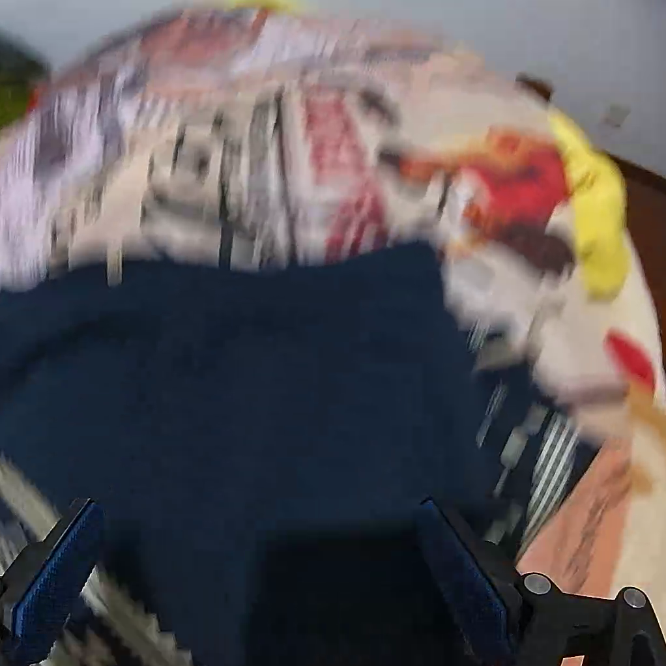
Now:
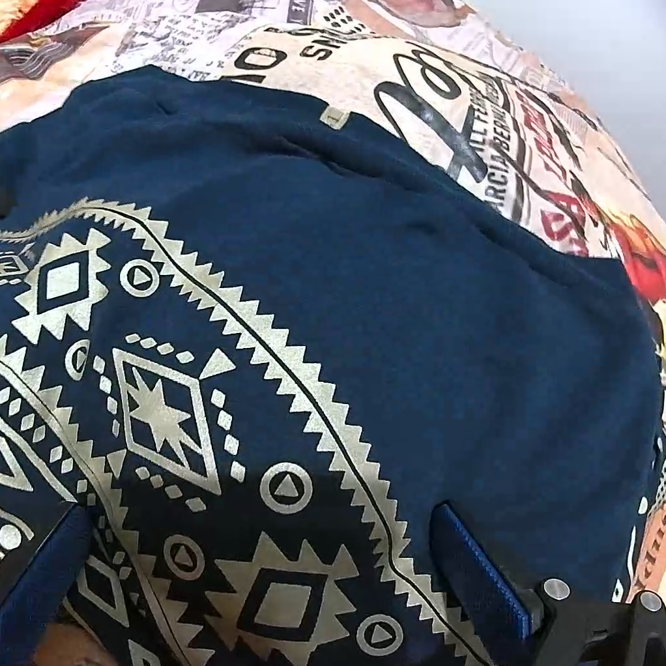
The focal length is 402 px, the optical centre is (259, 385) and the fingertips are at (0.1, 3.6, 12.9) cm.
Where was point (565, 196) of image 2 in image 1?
[358, 188]
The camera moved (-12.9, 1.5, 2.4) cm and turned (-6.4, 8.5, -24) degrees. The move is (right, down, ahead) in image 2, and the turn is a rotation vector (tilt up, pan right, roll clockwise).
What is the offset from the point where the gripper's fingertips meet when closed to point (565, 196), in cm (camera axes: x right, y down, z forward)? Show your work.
In image 1: (358, 188)
Lens distortion: too large to triangulate
Depth ≈ 18.5 cm
Right of the camera ≈ 20.2 cm
Down from the camera ≈ -12.5 cm
Offset = (right, down, depth) − fingertips = (20.2, -12.5, 18.5) − (0.1, 3.6, 12.9) = (20.1, -16.1, 5.6) cm
Between the fingers? no
